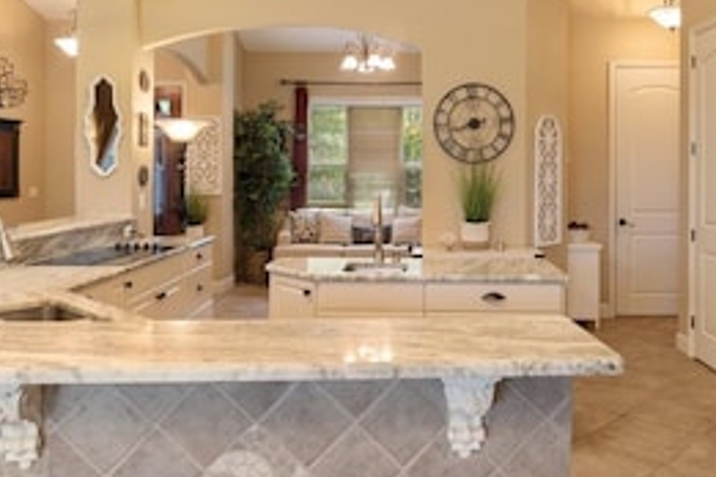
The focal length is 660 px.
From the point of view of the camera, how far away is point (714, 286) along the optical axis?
4173 mm

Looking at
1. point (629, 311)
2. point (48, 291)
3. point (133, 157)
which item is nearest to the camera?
point (48, 291)

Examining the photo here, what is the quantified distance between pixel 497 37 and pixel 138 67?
2.70 m

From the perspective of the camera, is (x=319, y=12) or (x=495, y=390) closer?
(x=495, y=390)

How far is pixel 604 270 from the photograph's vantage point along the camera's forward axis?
597 cm

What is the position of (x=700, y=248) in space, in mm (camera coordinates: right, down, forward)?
(2351, 48, 4305)

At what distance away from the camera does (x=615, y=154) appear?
19.2 feet

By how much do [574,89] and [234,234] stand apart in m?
4.22

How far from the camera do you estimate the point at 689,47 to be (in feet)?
14.2

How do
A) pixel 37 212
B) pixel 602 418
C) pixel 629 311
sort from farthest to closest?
pixel 37 212
pixel 629 311
pixel 602 418

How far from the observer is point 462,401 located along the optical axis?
4.31 ft

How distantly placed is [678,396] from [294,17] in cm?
374

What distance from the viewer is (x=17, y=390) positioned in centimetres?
136

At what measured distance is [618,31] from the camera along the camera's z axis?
5.71 metres

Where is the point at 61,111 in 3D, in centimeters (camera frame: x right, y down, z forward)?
(-341, -156, 802)

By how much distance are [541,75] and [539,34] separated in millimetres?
329

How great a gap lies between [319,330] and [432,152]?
3806 millimetres

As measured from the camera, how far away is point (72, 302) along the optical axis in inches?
84.7

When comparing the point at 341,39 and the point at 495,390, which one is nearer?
the point at 495,390

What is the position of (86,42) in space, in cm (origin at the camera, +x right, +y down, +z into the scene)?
(-189, -142, 478)

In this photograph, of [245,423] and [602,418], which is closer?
[245,423]

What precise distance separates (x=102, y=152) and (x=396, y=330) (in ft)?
12.8

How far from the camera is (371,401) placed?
1.46 m
